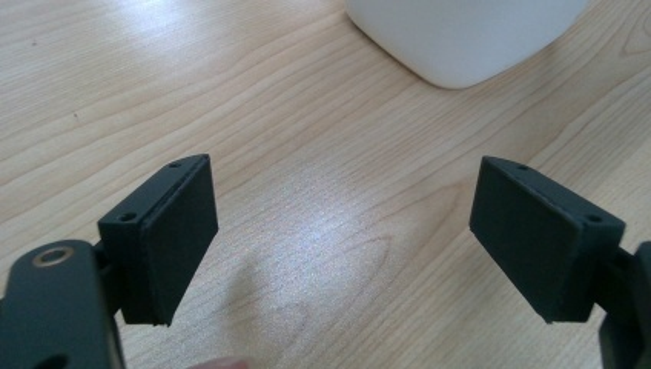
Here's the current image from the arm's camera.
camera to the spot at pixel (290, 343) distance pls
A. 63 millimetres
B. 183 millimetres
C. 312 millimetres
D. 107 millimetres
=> D
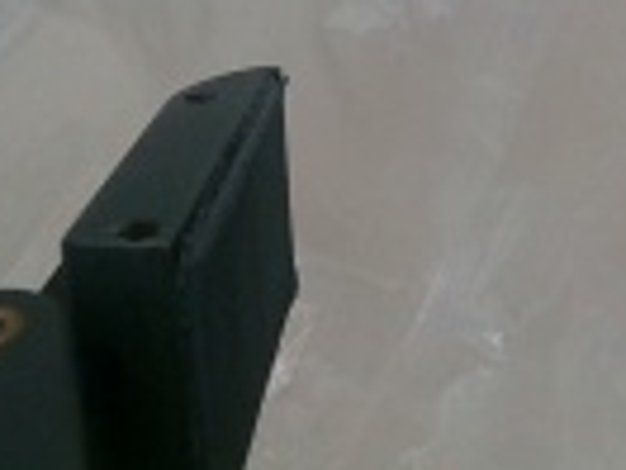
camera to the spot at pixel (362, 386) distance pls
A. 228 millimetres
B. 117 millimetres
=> A
